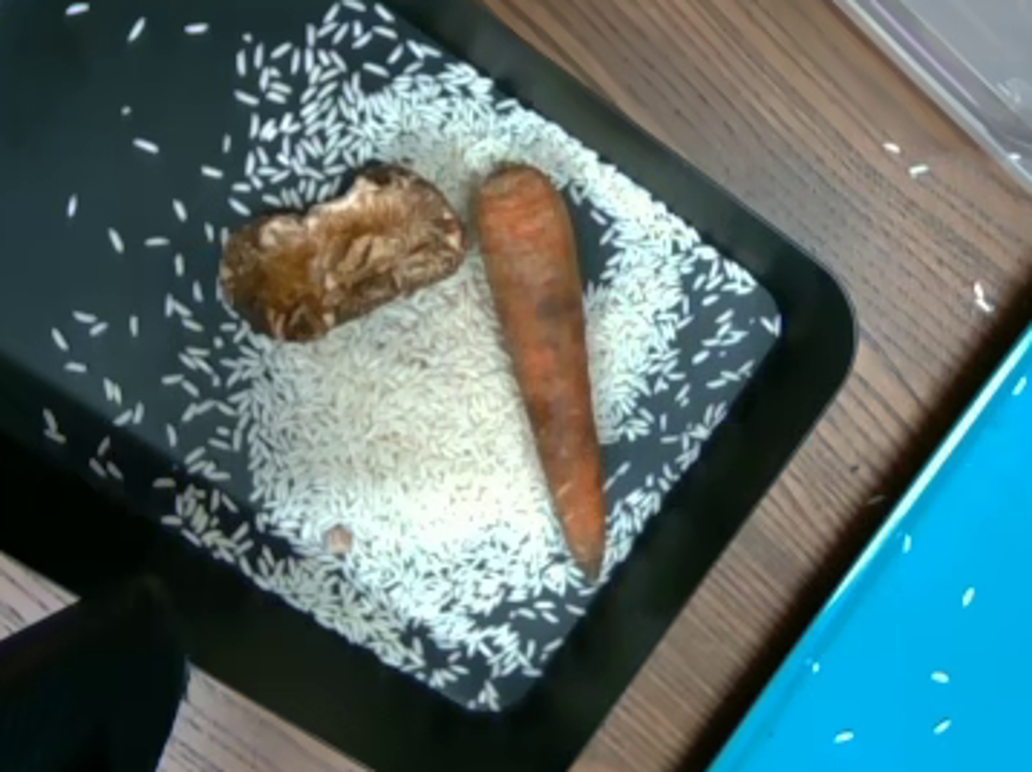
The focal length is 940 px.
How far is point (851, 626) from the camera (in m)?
0.314
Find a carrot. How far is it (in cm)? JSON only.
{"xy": [523, 220], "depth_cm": 26.1}
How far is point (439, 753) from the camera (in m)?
0.279
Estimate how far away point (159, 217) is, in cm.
27.1
